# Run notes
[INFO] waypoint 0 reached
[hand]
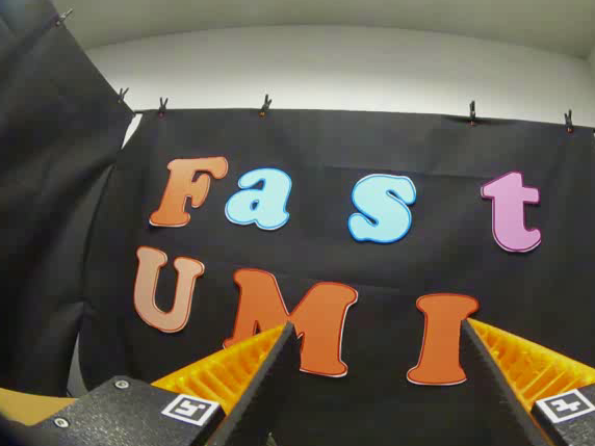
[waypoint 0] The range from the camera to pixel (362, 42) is 2.05m.
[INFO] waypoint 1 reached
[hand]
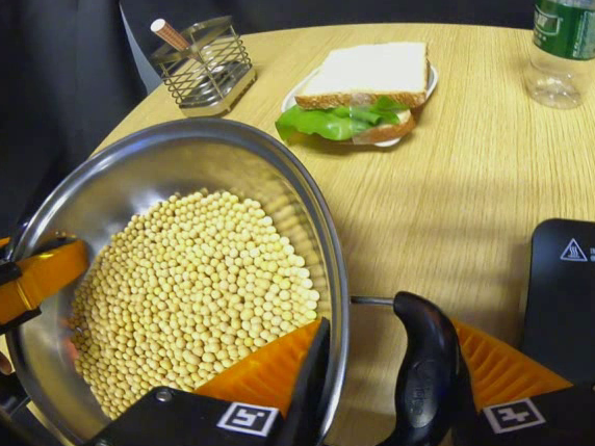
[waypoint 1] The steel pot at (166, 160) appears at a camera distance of 0.25m.
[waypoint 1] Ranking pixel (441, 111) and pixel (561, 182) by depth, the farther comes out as pixel (441, 111).
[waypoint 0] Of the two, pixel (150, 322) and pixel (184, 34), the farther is pixel (184, 34).
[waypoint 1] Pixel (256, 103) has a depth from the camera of 0.38m.
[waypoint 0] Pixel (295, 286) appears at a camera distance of 0.91m.
